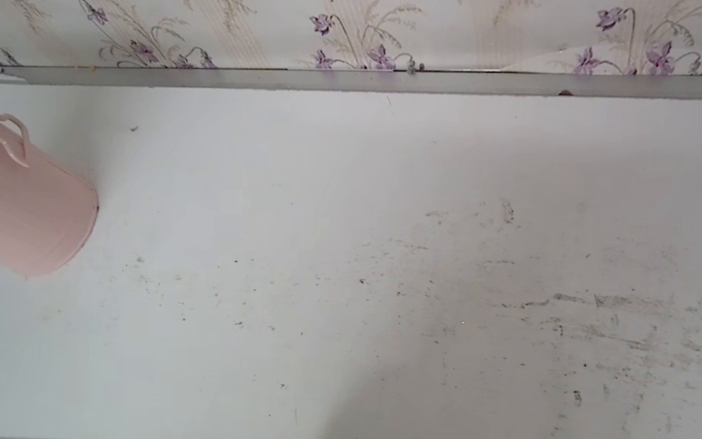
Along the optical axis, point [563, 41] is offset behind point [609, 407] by 10.9 cm.
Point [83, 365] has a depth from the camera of 41.1 cm.
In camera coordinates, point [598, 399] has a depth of 27.8 cm.
